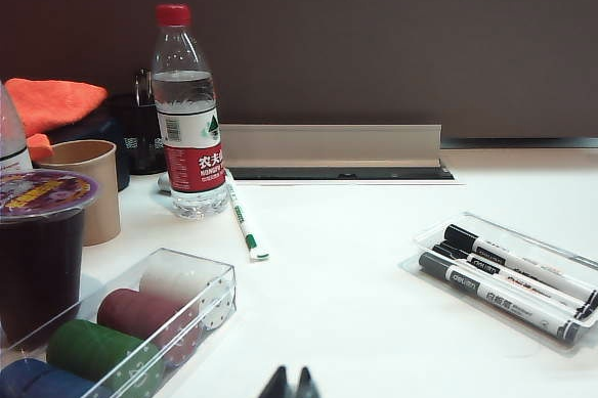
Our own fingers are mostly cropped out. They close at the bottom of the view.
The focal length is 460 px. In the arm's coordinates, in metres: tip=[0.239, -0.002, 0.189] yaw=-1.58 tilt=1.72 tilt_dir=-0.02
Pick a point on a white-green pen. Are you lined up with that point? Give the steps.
White-green pen: pixel (244, 225)
Going straight down, the gripper lands: below the image
Gap right in the image ≈ -0.099 m
Gap up in the image ≈ 0.393 m
Image right, in the arm's axes = (cos(yaw), sin(yaw)) = (cos(-1.58), sin(-1.58)) = (-0.009, -1.000)
Image up, in the arm's axes = (-sin(yaw), cos(yaw)) = (1.000, -0.009)
Move = gap right × image right + gap up × image up = -0.099 × (-0.009, -1.000) + 0.393 × (1.000, -0.009) = (0.394, 0.095) m
Goal = tip + move = (0.239, -0.002) + (0.394, 0.095) = (0.633, 0.093) m
Length of the move = √(0.394² + 0.095²) = 0.405 m
Lined up (within 0.02 m)? 0.405 ≥ 0.02, so no
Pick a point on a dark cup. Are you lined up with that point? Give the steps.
Dark cup: pixel (41, 250)
Going straight down, the gripper lands: below the image
Gap right in the image ≈ -0.192 m
Gap up in the image ≈ 0.205 m
Image right, in the arm's axes = (cos(yaw), sin(yaw)) = (cos(-1.58), sin(-1.58)) = (-0.009, -1.000)
Image up, in the arm's axes = (-sin(yaw), cos(yaw)) = (1.000, -0.009)
Move = gap right × image right + gap up × image up = -0.192 × (-0.009, -1.000) + 0.205 × (1.000, -0.009) = (0.207, 0.190) m
Goal = tip + move = (0.239, -0.002) + (0.207, 0.190) = (0.446, 0.188) m
Length of the move = √(0.207² + 0.190²) = 0.281 m
Lined up (within 0.02 m)? 0.281 ≥ 0.02, so no
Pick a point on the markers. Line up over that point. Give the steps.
Markers: pixel (512, 277)
Going straight down, the gripper lands: below the image
Gap right in the image ≈ 0.154 m
Gap up in the image ≈ 0.274 m
Image right, in the arm's axes = (cos(yaw), sin(yaw)) = (cos(-1.58), sin(-1.58)) = (-0.009, -1.000)
Image up, in the arm's axes = (-sin(yaw), cos(yaw)) = (1.000, -0.009)
Move = gap right × image right + gap up × image up = 0.154 × (-0.009, -1.000) + 0.274 × (1.000, -0.009) = (0.273, -0.156) m
Goal = tip + move = (0.239, -0.002) + (0.273, -0.156) = (0.512, -0.158) m
Length of the move = √(0.273² + (-0.156)²) = 0.314 m
Already lined up (within 0.02 m)? 0.314 ≥ 0.02, so no
